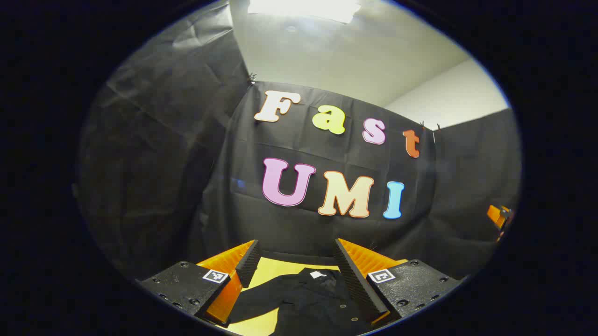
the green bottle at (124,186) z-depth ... not in frame
